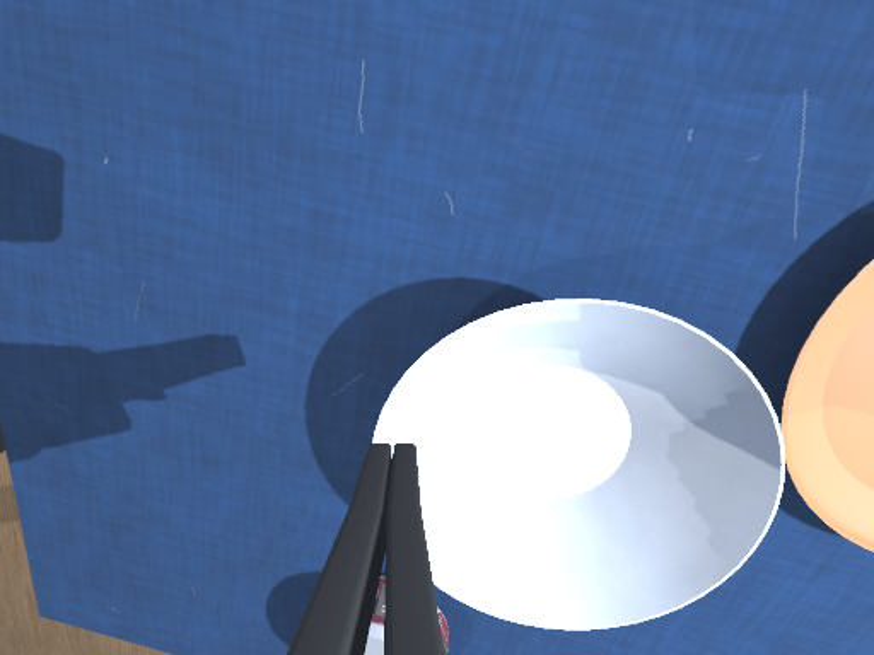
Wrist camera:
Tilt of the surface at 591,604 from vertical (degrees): 43
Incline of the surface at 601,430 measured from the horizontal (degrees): 0
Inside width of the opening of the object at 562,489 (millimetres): 154
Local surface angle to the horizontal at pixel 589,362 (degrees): 40
